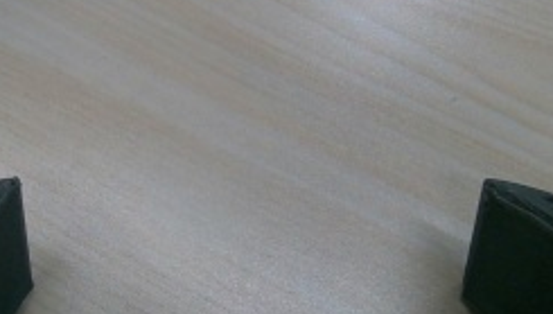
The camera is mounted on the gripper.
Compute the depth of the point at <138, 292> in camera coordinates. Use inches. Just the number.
3.8
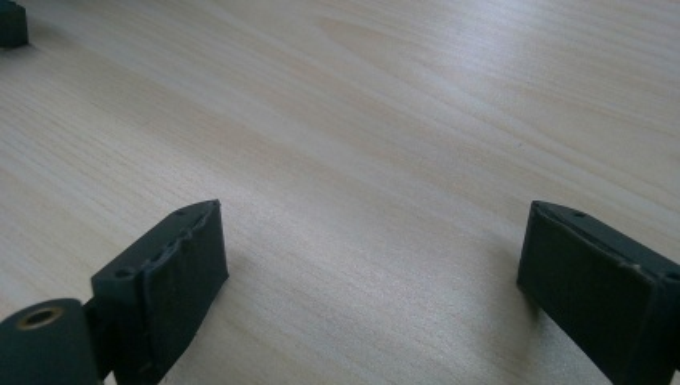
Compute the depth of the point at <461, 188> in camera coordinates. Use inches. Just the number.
4.6
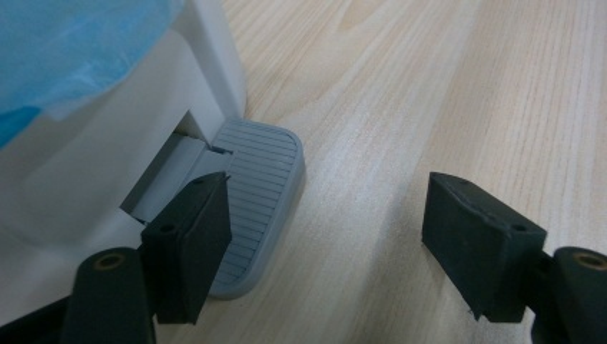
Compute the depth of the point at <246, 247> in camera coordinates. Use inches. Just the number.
4.2
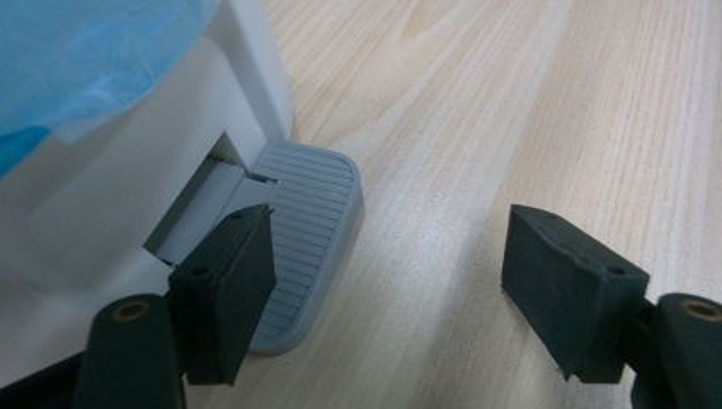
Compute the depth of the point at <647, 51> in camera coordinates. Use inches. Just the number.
5.9
